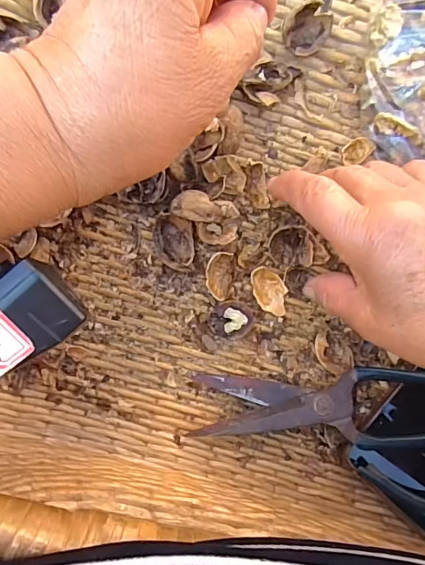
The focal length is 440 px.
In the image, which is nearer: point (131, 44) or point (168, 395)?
point (131, 44)

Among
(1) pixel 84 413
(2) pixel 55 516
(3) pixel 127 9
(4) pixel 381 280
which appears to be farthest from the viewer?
(1) pixel 84 413

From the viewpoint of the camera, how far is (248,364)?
0.298 meters

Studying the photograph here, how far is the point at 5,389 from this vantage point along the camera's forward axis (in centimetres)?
26.4

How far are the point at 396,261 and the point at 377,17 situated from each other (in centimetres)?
17.9

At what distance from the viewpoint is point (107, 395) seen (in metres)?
0.284

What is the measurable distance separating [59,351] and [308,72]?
0.246m

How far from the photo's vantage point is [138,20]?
127mm

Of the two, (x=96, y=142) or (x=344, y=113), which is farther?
(x=344, y=113)

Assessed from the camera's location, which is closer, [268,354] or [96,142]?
[96,142]

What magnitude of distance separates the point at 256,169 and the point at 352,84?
88mm

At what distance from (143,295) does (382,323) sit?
0.150 meters

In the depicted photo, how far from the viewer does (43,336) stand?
150 mm

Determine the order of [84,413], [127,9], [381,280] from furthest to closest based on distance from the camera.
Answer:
[84,413], [381,280], [127,9]

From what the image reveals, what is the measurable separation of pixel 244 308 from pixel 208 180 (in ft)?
0.288

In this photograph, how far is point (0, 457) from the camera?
21.3cm

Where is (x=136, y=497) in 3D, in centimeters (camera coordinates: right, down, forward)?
(-3.4, 9.6, 19.6)

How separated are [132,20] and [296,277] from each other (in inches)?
8.08

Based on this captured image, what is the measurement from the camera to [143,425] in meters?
0.285

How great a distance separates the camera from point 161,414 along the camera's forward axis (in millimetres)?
289

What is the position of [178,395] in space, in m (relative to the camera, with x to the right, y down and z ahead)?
(-0.023, 0.075, 0.293)

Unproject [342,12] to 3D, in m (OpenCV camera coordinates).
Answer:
(0.086, -0.180, 0.291)

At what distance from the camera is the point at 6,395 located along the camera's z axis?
0.263 metres
